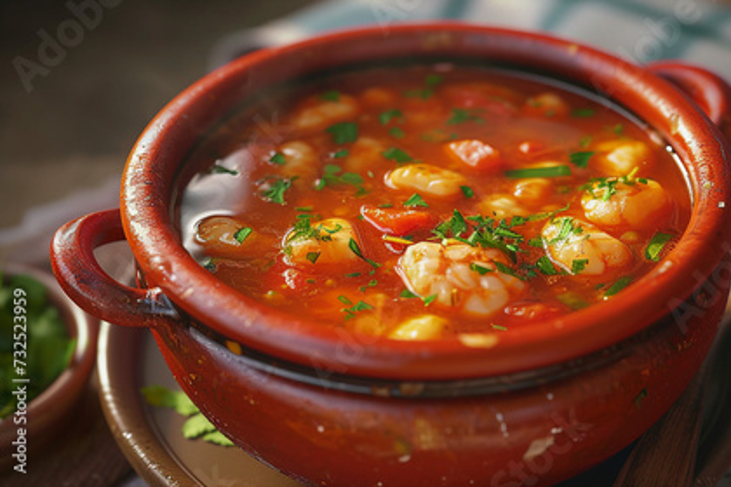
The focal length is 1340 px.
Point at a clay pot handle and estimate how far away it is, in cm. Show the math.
Pixel: (96, 279)
Endpoints: (63, 226), (145, 326)
Size in the image = sqrt((145 - 63)^2 + (326 - 226)^2) = 129 px
Real size: about 3.6 cm
Distance = focal length * real size / size in the image = 1340 * 3.6 / 129 = 37.4 cm
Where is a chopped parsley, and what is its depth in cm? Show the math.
Pixel: (538, 171)
Endpoints: (505, 174), (570, 169)
Size in the image = sqrt((570 - 505)^2 + (174 - 169)^2) = 65 px
Real size: about 2.2 cm
Distance = focal length * real size / size in the image = 1340 * 2.2 / 65 = 45.4 cm
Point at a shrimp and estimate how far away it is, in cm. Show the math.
Pixel: (460, 277)
Endpoints: (397, 263), (523, 293)
Size in the image = sqrt((523 - 397)^2 + (293 - 263)^2) = 130 px
Real size: about 3.8 cm
Distance = focal length * real size / size in the image = 1340 * 3.8 / 130 = 39.2 cm
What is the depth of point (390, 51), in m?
0.50
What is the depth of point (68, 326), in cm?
49.1
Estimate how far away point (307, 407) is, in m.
0.36
